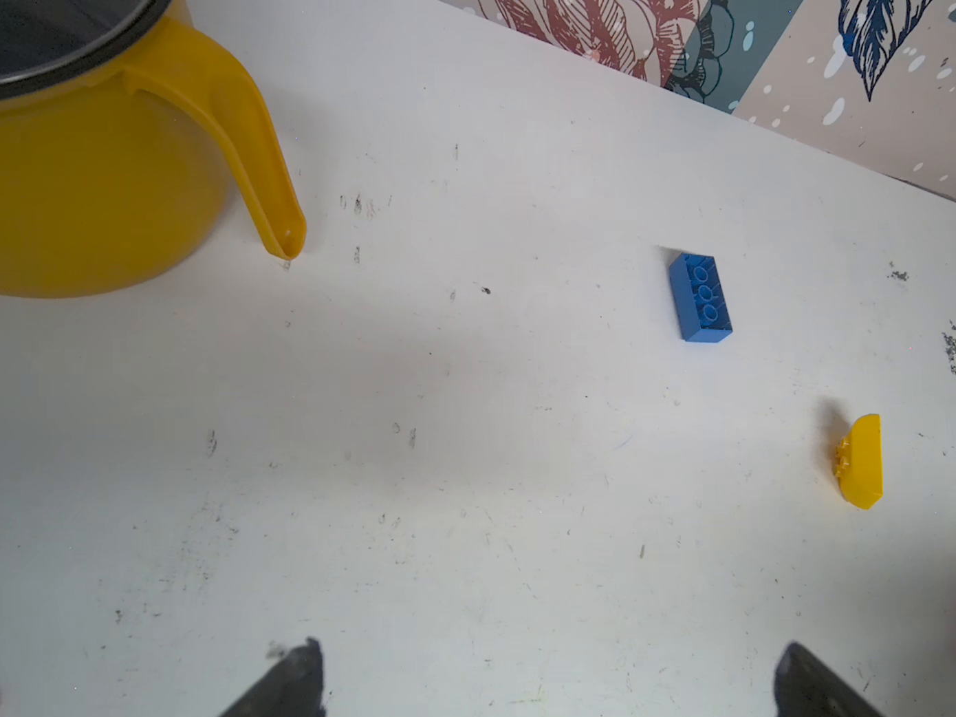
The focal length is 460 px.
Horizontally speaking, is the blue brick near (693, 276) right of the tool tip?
Yes.
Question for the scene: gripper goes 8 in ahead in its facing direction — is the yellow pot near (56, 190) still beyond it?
No.
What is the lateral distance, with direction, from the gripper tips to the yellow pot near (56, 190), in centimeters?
It comes to 18.6 cm left.
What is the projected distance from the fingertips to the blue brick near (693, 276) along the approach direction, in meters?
0.304 m forward.
